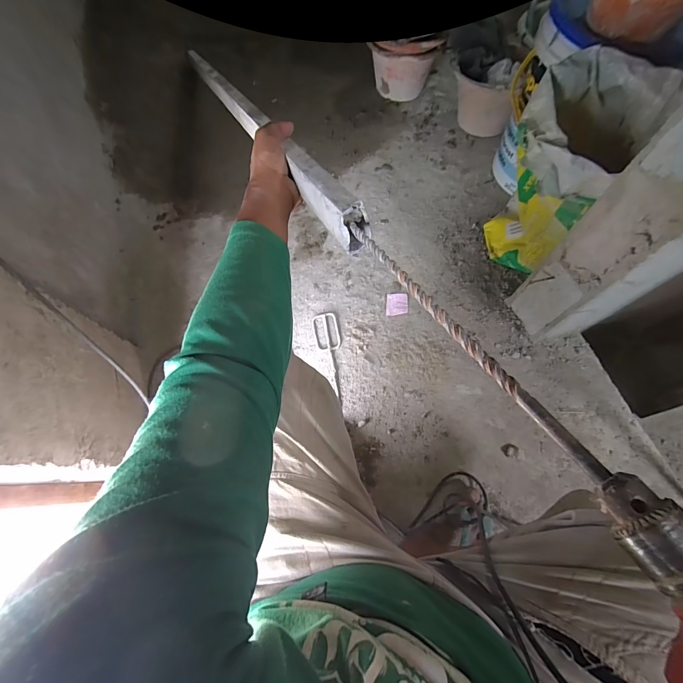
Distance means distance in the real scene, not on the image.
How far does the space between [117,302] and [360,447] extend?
74.0 cm

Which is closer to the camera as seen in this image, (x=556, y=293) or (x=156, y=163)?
(x=556, y=293)

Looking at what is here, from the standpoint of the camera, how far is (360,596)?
11.25 inches

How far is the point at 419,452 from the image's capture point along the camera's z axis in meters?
0.73

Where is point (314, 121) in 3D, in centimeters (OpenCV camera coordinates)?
(-9.4, -77.0, 116.0)

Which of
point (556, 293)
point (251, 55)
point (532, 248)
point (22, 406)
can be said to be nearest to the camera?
point (22, 406)

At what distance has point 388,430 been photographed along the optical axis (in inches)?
29.50

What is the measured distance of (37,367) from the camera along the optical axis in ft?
1.67

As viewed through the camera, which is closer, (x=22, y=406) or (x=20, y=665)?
(x=20, y=665)

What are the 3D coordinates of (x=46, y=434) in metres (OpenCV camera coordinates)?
(-0.424, 0.134, 0.476)

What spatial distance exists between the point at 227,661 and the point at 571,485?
31.13 inches

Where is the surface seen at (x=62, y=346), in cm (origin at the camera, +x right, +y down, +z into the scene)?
(-48.5, 0.9, 57.6)

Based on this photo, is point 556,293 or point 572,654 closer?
point 572,654

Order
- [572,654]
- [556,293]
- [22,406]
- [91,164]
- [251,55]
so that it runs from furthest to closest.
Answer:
1. [251,55]
2. [91,164]
3. [556,293]
4. [22,406]
5. [572,654]

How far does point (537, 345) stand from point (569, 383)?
110 millimetres

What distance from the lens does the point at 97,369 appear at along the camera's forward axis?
63.9cm

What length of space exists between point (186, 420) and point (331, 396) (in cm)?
23.9

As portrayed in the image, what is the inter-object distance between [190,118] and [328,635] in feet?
4.67

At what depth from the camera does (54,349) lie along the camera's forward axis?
556 mm

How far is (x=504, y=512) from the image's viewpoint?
682mm

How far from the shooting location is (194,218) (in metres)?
1.01

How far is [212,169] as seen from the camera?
103.8cm

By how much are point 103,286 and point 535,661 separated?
106.7 centimetres
